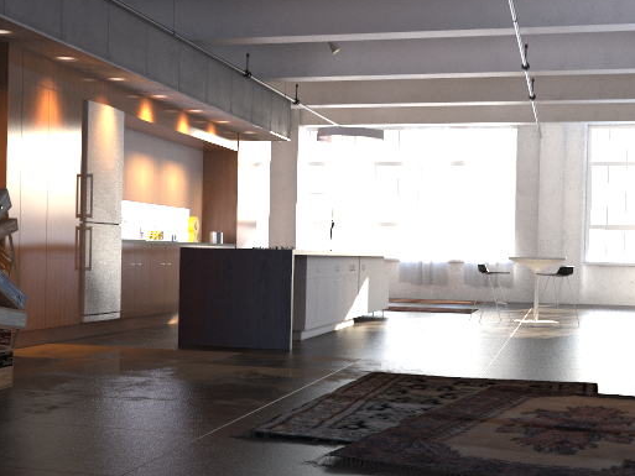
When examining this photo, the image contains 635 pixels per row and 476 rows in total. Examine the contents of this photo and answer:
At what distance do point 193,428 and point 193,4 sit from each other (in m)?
8.51

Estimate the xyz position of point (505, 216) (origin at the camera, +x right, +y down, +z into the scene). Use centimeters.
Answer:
(396, -44, 2356)

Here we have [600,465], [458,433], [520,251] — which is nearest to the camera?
[600,465]

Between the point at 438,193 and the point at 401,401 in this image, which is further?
the point at 438,193

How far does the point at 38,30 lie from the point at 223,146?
676 cm

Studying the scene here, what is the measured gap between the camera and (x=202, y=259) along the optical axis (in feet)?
35.0

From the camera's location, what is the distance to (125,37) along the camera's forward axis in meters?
10.8

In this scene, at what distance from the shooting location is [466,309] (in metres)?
19.4

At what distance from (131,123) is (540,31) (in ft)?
15.7

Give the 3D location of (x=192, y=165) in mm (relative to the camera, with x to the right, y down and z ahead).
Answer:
(-1836, -1068, 16001)

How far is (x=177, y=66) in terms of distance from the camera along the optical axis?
12.3m

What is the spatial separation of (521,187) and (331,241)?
14.4 feet

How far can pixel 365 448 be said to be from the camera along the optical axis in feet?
16.4

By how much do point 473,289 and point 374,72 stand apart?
9.13 m

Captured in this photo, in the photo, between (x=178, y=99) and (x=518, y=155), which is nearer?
(x=178, y=99)

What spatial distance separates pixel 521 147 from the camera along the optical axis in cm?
2357

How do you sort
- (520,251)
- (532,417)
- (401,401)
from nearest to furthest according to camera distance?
(532,417) < (401,401) < (520,251)

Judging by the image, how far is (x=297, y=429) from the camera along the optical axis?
5.54m

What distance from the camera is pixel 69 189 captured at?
1074 cm

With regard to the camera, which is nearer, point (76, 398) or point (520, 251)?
point (76, 398)

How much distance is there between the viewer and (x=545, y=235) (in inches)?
918

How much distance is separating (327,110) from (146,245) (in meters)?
9.51

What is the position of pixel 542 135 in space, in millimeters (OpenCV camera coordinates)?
(4676, -2135, 23363)
